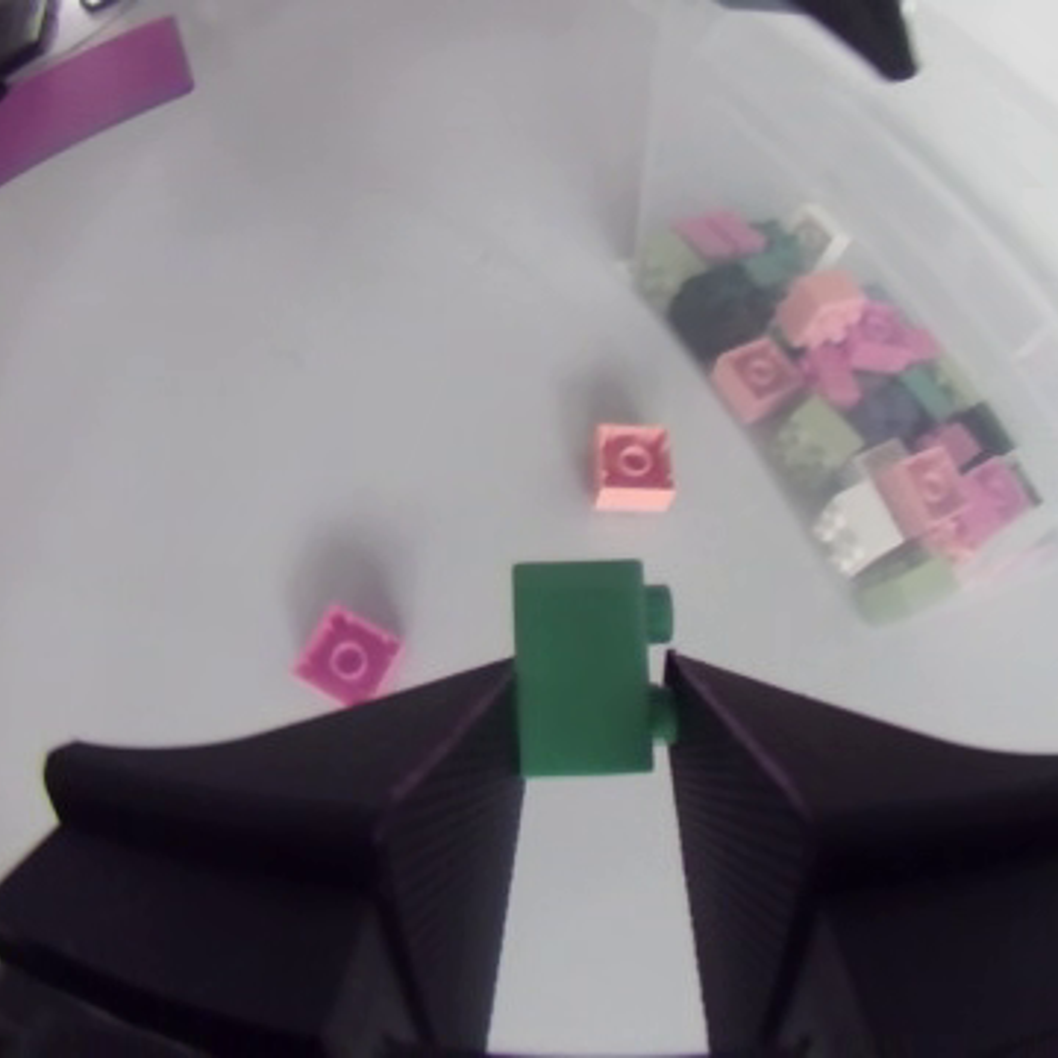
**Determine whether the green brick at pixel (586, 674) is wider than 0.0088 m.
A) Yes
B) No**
A

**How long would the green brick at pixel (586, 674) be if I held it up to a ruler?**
32 mm

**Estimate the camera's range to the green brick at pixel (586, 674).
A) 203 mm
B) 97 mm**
B

